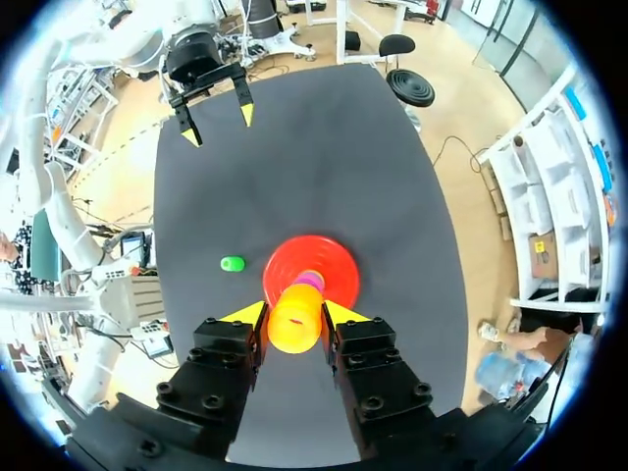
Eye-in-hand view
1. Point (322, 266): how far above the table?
Approx. 0.8 in
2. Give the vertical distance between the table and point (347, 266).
Approx. 0.8 in
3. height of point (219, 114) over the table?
Approx. 0.0 in
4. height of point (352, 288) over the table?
Approx. 0.8 in
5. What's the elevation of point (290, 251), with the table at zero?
Approx. 0.8 in
